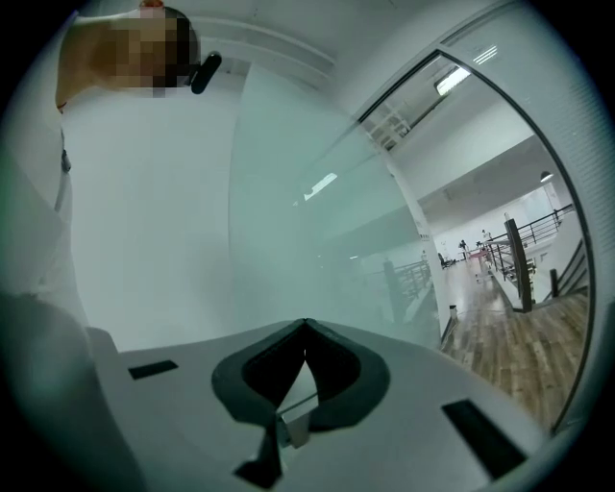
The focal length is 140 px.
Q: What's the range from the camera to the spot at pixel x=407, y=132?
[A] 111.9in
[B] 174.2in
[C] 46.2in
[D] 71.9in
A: [D] 71.9in
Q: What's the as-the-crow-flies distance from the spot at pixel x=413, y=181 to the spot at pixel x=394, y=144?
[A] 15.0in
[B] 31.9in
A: [B] 31.9in
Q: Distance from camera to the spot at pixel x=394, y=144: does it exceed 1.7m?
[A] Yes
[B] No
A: [A] Yes
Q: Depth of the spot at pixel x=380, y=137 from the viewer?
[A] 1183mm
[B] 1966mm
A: [B] 1966mm
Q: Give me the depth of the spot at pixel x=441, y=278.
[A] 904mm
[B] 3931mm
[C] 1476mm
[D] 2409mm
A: [C] 1476mm
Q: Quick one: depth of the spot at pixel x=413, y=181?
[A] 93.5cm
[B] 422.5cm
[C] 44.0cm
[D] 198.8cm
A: [D] 198.8cm
